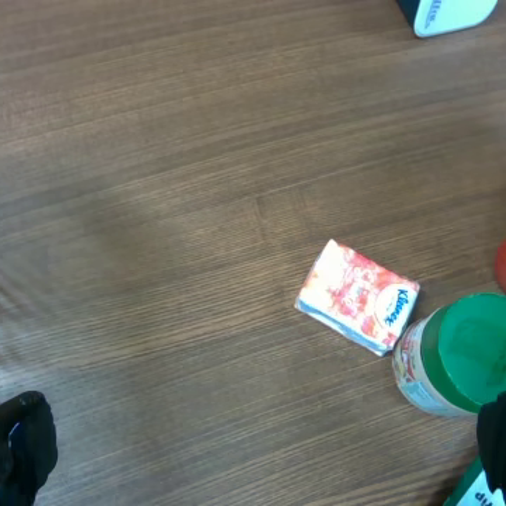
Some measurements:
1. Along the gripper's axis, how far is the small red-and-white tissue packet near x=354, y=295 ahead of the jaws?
20.1 cm or so.
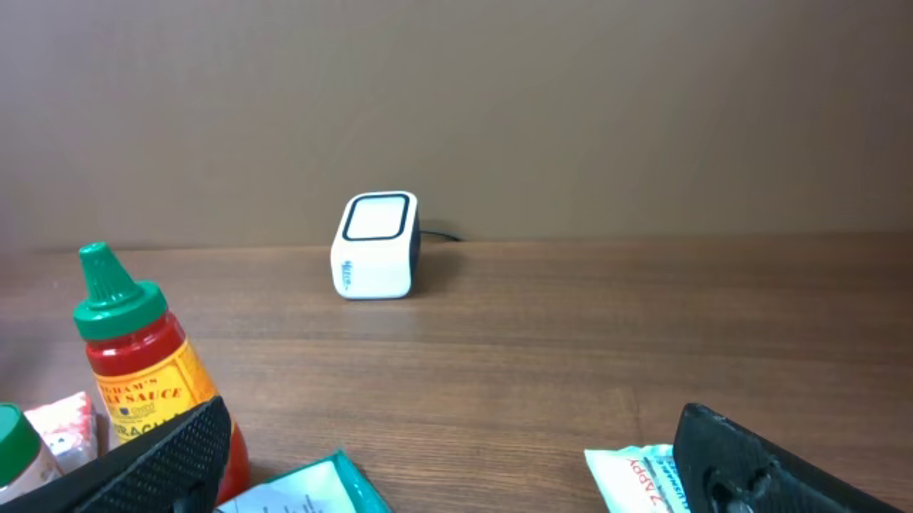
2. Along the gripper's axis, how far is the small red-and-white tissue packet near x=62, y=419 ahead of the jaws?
19.1 cm or so.
